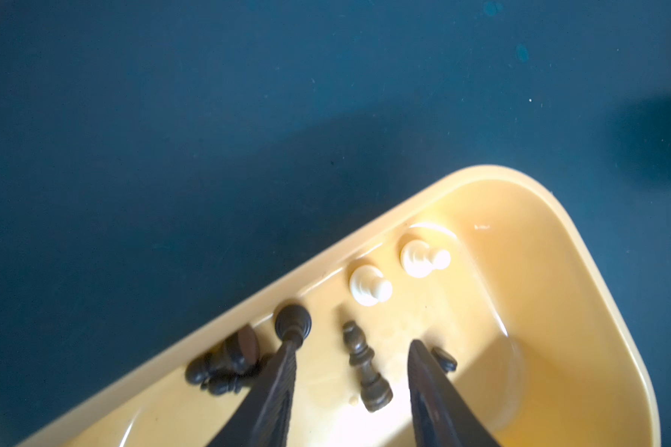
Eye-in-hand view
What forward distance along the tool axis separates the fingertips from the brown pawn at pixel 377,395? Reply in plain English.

Along where the gripper points, the separation between its tips and the brown pawn at pixel 377,395 is 1.7 cm.

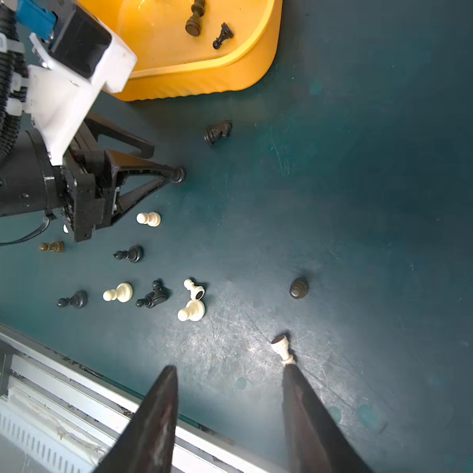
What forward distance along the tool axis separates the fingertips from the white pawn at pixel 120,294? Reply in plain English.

Along where the gripper points, the separation between its tips and the white pawn at pixel 120,294 is 19.3 cm.

